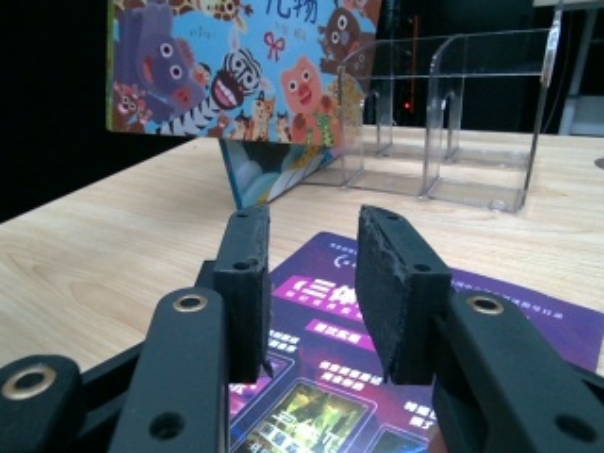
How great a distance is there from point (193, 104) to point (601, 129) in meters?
1.79

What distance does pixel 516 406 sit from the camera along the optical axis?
51 mm

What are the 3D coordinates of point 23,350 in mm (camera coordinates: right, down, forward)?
(-178, 79, 252)

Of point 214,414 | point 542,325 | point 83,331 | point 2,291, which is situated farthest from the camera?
point 2,291

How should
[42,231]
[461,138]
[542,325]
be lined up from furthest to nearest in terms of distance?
[461,138] → [42,231] → [542,325]

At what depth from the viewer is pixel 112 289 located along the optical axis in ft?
1.00

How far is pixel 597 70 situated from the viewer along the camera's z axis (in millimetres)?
1577

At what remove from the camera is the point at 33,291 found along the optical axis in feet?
1.02

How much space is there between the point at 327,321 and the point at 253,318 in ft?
0.56

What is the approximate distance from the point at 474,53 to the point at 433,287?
38.7 centimetres

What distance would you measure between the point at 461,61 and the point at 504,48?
0.04 metres

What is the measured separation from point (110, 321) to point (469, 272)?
240 mm

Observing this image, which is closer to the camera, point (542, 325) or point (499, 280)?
point (542, 325)

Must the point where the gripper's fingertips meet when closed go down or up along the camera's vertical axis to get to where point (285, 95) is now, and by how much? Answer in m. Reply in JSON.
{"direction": "up", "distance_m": 0.128}

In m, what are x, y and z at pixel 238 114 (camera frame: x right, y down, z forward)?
(-0.054, -0.095, 0.345)

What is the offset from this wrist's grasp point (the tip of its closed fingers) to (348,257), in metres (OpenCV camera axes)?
(0.030, 0.016, 0.186)

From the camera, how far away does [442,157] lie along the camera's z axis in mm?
470

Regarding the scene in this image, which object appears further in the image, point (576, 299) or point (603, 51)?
point (603, 51)

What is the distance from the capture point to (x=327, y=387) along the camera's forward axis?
0.661 feet

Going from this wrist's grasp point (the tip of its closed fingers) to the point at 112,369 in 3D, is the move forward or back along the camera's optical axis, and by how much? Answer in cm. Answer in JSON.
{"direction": "back", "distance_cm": 4.6}

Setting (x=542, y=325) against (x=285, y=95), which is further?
(x=285, y=95)

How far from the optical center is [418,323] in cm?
7.8

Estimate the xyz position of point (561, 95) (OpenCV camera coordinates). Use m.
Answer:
(0.999, -0.507, 1.627)

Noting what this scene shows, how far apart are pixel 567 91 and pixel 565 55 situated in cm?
13.0

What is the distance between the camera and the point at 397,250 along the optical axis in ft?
0.27

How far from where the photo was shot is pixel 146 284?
30.6 cm

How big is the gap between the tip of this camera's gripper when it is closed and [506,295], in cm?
18.2
